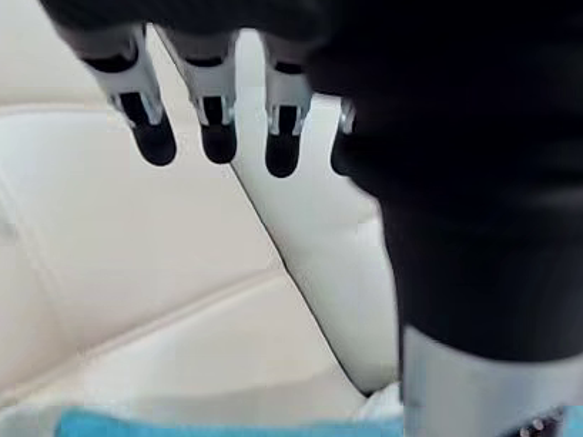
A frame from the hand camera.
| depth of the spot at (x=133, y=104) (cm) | 14.6 |
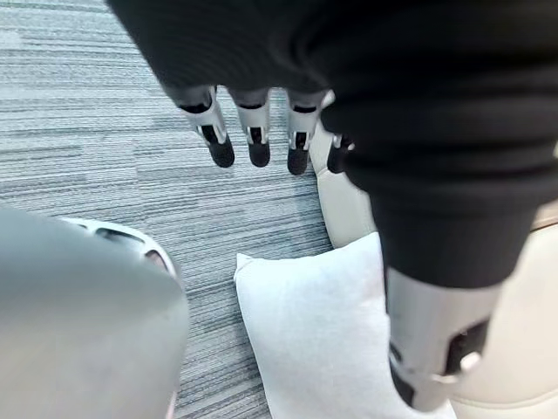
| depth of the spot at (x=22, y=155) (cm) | 49.6 |
